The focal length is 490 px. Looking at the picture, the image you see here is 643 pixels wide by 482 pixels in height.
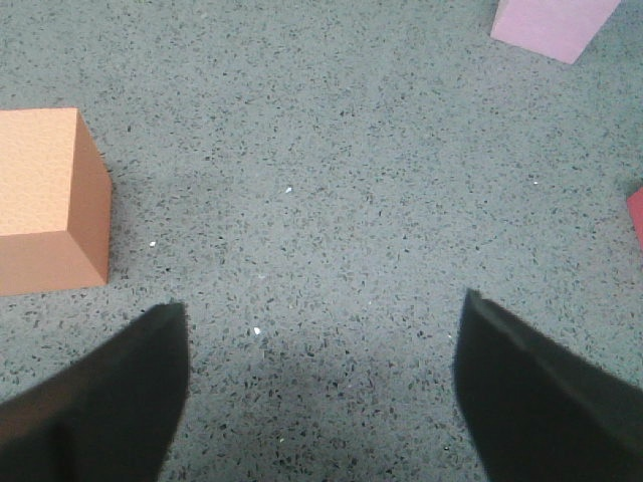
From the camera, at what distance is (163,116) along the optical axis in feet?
0.962

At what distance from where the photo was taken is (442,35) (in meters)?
0.357

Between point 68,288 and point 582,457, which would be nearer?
point 582,457

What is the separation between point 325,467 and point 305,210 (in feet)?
0.419

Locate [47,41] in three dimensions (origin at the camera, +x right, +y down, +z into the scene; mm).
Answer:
(-172, -111, 310)

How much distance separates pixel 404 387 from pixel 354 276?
0.059 m

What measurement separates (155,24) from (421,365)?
270 millimetres

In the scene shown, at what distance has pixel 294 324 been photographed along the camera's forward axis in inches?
9.56

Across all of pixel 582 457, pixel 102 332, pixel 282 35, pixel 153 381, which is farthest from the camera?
pixel 282 35

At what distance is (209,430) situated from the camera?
21.7cm

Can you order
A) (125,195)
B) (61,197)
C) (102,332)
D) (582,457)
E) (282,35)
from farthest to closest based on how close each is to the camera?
(282,35) → (125,195) → (102,332) → (61,197) → (582,457)

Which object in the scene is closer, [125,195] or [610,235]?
[125,195]

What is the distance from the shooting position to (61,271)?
22.0cm

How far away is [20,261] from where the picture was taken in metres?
0.205

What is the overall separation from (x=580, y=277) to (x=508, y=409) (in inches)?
8.49

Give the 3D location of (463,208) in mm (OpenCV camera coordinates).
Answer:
(83, -6, 288)

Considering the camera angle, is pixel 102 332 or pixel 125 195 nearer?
pixel 102 332

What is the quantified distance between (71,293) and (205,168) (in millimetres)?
94

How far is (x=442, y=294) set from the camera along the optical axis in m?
0.260

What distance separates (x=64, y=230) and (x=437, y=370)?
177 millimetres

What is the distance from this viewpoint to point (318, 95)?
316mm

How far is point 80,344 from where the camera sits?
0.227 metres

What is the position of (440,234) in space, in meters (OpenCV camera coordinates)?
(0.067, 0.009, 0.278)
